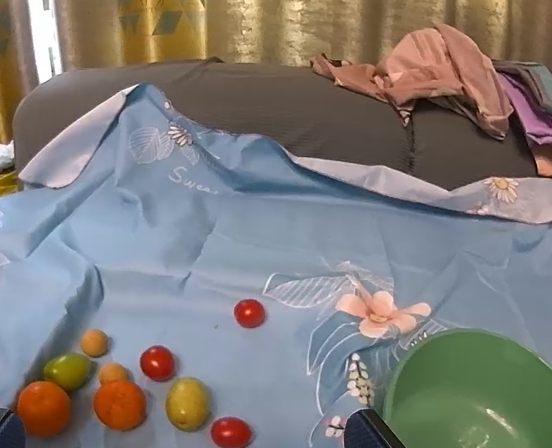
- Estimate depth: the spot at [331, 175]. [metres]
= 0.632
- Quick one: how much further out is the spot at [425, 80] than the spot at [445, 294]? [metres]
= 0.188
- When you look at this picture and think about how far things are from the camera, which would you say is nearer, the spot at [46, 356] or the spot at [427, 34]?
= spot at [46, 356]
